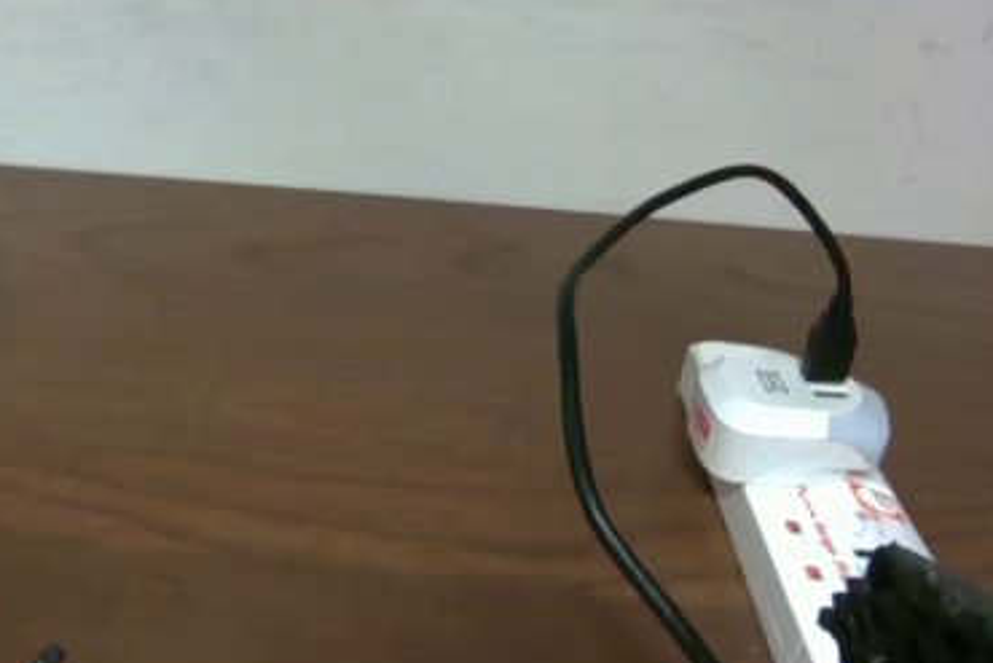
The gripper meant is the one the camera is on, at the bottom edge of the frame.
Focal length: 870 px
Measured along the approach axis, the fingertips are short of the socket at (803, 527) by 18.4 centimetres.
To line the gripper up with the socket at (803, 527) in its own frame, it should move 14.7 centimetres to the right and 12.6 centimetres down.
